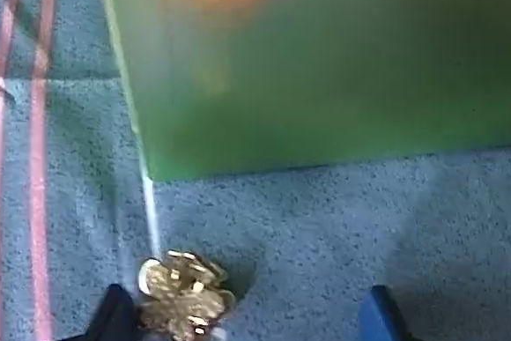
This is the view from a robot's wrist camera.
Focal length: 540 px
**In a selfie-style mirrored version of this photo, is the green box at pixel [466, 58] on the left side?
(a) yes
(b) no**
(a)

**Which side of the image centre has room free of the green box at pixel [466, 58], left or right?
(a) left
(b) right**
(a)

